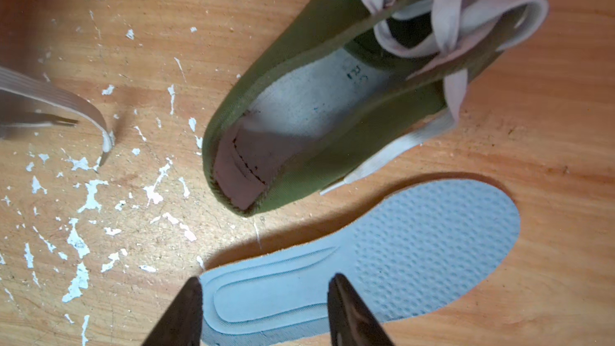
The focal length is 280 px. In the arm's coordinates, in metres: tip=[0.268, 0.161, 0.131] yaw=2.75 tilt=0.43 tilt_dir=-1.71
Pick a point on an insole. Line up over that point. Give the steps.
Insole: pixel (432, 240)
Spot straight below the gripper: (286, 195)
Gap right in the picture ≈ 0.105 m
Gap up in the picture ≈ -0.027 m
Picture right, in the arm's axes = (cos(yaw), sin(yaw)) = (cos(2.75), sin(2.75)) = (-0.924, 0.382)
Picture up, in the arm's axes = (-sin(yaw), cos(yaw)) = (-0.382, -0.924)
Move = gap right * picture right + gap up * picture up = 0.105 * (-0.924, 0.382) + (-0.027) * (-0.382, -0.924) = (-0.087, 0.065) m
Goal = tip + move = (0.268, 0.161) + (-0.087, 0.065) = (0.181, 0.226) m
Length of the move = sqrt((-0.087)^2 + 0.065^2) = 0.109 m
Lined up before the move (within 0.02 m)? 0.109 >= 0.02, so no
